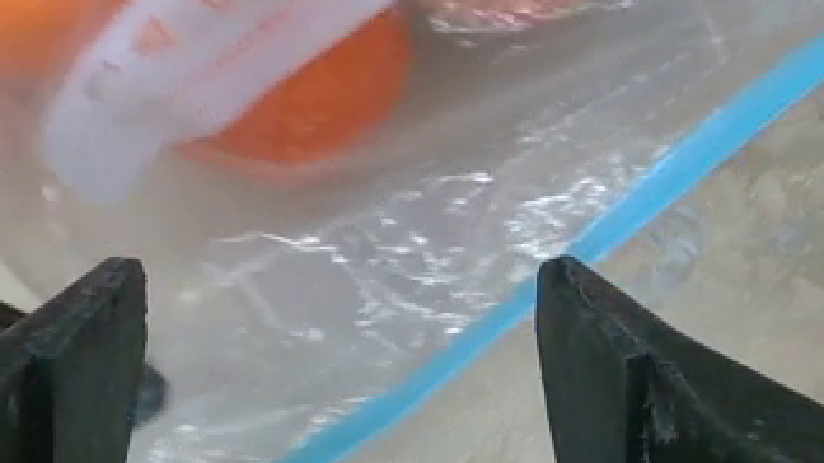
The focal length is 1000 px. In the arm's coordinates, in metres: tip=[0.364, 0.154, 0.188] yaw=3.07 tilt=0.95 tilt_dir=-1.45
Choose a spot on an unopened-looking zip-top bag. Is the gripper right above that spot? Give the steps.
Unopened-looking zip-top bag: at (357, 240)
Spot straight below the gripper: (488, 240)
Offset right in the image ~ -0.042 m
Offset up in the image ~ 0.000 m
Image right, in the arm's axes = (cos(yaw), sin(yaw)) = (cos(3.07), sin(3.07)) = (-0.997, 0.072)
Image up, in the arm's axes = (-sin(yaw), cos(yaw)) = (-0.072, -0.997)
Move = offset right * image right + offset up * image up = -0.042 * (-0.997, 0.072) + 0.000 * (-0.072, -0.997) = (0.042, -0.003) m
New position = tip + move = (0.364, 0.154) + (0.042, -0.003) = (0.406, 0.151) m
Length of the move = sqrt(0.042**2 + (-0.003)**2) = 0.042 m
Lined up (within 0.02 m)? 0.042 >= 0.02, so no
